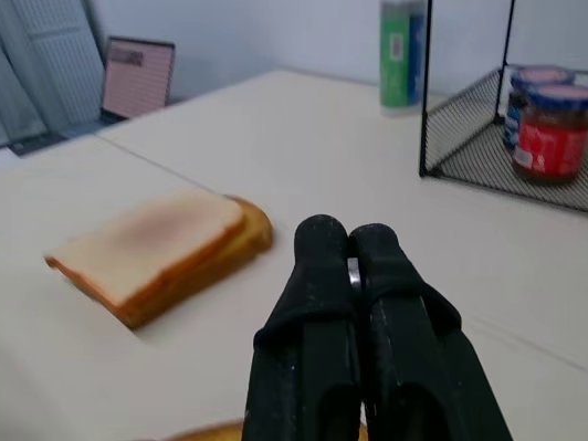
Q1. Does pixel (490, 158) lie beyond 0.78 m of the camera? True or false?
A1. False.

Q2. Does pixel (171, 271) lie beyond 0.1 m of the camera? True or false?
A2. True.

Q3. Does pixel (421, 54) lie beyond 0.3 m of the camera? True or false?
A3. True.

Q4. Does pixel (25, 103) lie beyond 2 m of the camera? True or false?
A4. False.

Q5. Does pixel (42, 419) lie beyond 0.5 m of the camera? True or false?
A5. False.

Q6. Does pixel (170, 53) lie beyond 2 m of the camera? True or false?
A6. False.

